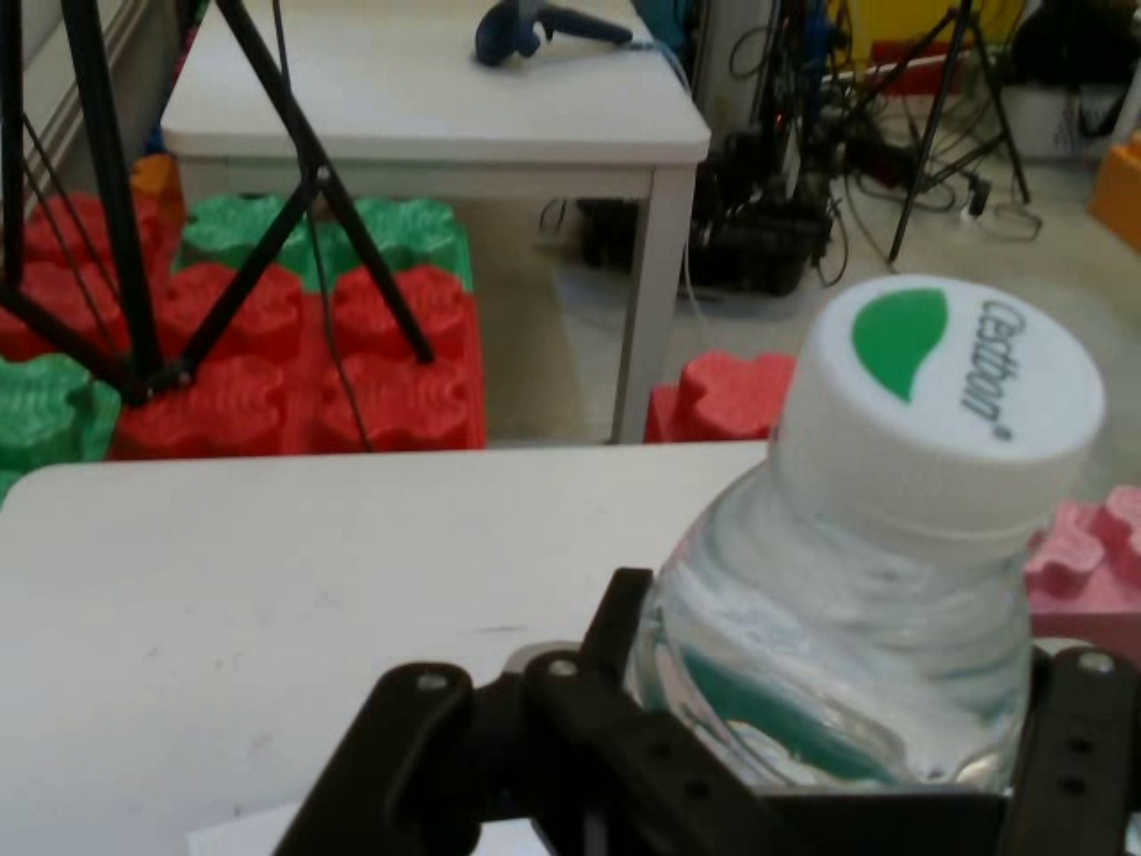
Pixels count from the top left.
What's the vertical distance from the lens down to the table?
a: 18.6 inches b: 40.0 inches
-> a
